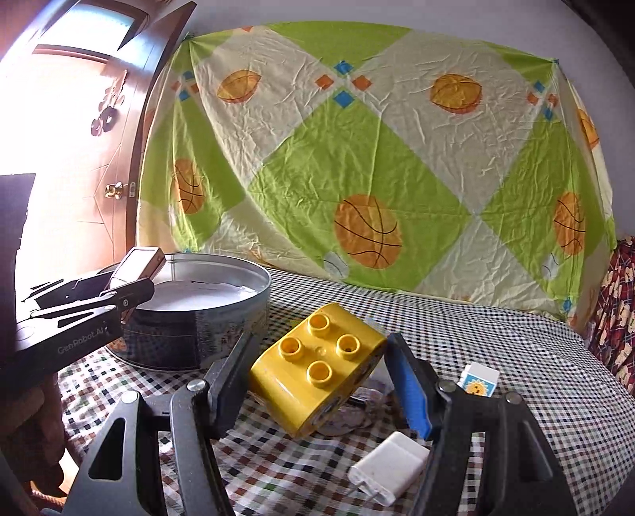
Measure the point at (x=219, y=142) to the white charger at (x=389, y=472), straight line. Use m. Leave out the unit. 0.737
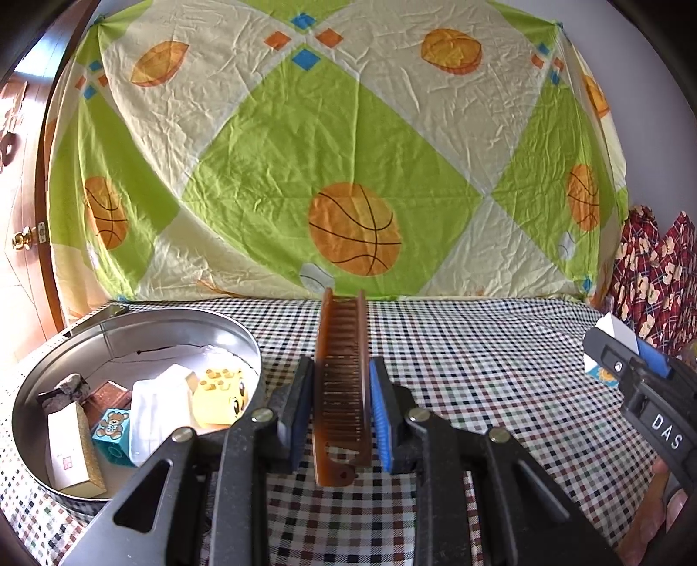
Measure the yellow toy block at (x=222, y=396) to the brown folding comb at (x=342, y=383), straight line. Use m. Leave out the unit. 0.121
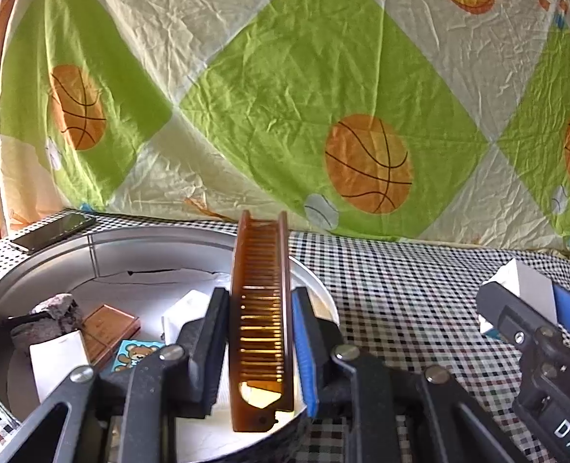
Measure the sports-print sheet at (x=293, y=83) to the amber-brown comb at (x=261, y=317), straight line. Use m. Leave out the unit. 0.383
